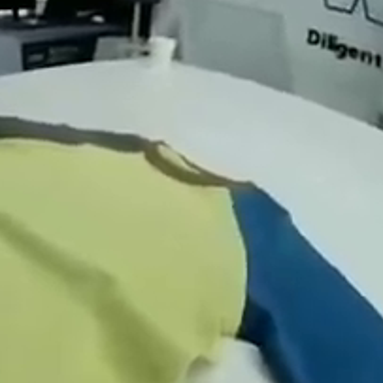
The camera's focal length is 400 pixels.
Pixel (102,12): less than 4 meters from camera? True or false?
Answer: True
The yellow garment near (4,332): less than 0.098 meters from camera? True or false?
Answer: False
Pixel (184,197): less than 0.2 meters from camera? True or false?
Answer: False
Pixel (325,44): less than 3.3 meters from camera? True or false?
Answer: True
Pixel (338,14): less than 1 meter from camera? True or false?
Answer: False
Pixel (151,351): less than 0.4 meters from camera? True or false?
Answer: True
